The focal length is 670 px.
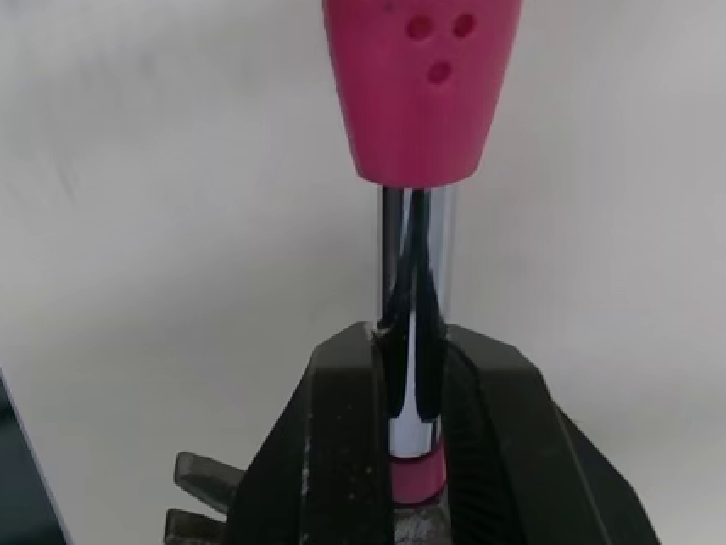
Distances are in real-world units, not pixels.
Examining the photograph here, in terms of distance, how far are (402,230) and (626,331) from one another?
0.071 m

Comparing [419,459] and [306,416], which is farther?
[419,459]

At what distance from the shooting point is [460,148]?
8.0cm

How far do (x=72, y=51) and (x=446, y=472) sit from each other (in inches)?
4.62

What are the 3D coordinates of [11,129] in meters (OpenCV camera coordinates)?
(-0.078, -0.031, 0.144)

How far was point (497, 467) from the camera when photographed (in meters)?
0.065

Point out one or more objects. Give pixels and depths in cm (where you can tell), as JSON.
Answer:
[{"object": "hammer", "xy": [430, 17], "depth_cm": 7.0}, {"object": "beige table", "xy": [696, 221]}]

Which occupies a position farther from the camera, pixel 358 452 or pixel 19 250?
pixel 19 250

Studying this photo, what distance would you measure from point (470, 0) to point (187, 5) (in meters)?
0.088

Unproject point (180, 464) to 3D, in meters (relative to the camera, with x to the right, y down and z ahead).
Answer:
(-0.030, 0.031, 0.106)

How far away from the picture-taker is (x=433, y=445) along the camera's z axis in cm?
9.5

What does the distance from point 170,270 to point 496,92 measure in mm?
87

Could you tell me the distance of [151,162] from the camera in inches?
5.54

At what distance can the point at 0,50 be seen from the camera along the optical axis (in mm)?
143

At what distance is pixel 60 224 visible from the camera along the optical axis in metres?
0.144

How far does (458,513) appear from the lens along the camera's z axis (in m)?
0.081

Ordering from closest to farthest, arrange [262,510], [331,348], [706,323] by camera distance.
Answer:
1. [262,510]
2. [331,348]
3. [706,323]

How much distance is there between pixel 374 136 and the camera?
7.8cm
